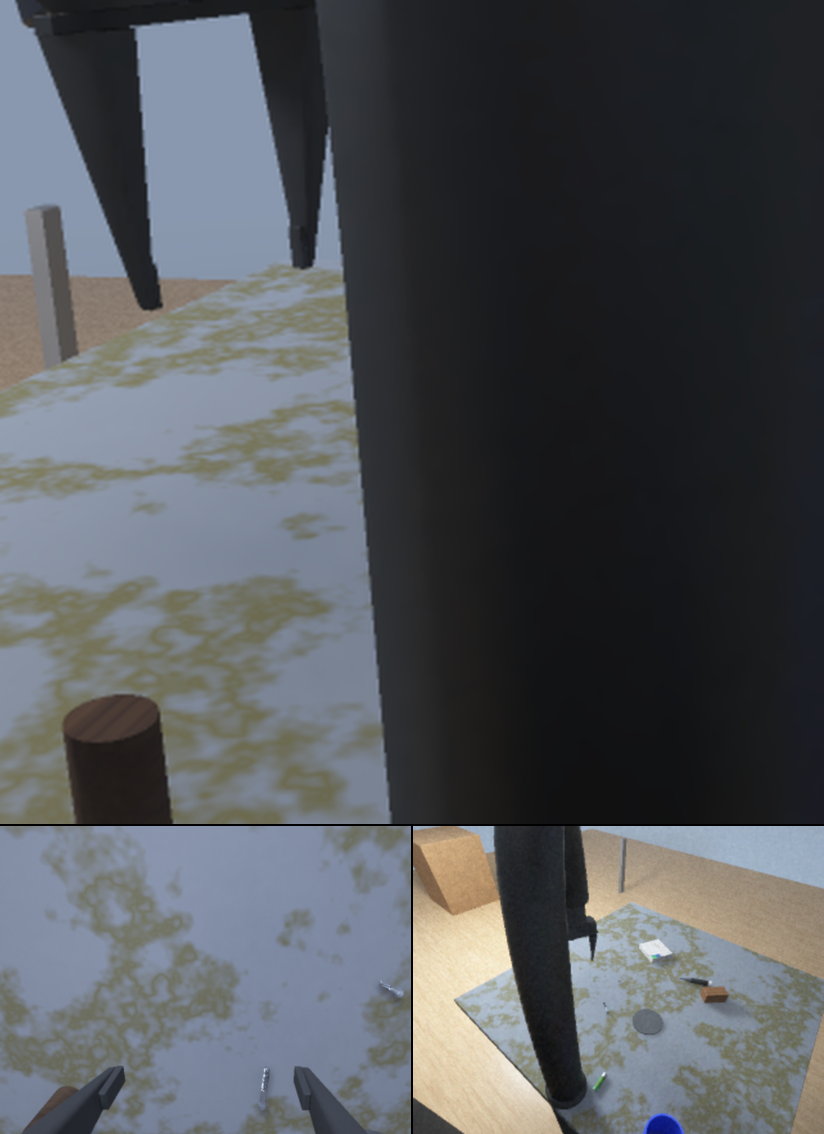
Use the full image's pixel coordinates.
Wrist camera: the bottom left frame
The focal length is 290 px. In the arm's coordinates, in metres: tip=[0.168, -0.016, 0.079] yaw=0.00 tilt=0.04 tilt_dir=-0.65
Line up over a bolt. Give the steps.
Bolt: at (264, 1091)
Where the gripper would land: (218, 978)
Offset right in the picture ≈ 0.034 m
Offset up in the picture ≈ -0.093 m
Picture right, in the arm's axes = (cos(yaw), sin(yaw)) = (cos(0.00), sin(0.00)) = (1.000, 0.000)
Picture up, in the arm's axes = (-sin(yaw), cos(yaw)) = (0.000, 1.000)
Move = offset right × picture right + offset up × picture up = 0.034 × (1.000, 0.000) + (-0.093) × (0.000, 1.000) = (0.034, -0.093) m
New position = tip + move = (0.168, -0.016) + (0.034, -0.093) = (0.202, -0.109) m
Distance to move = √(0.034² + (-0.093)²) = 0.099 m
Lined up already (within 0.02 m)? 0.099 ≥ 0.02, so no
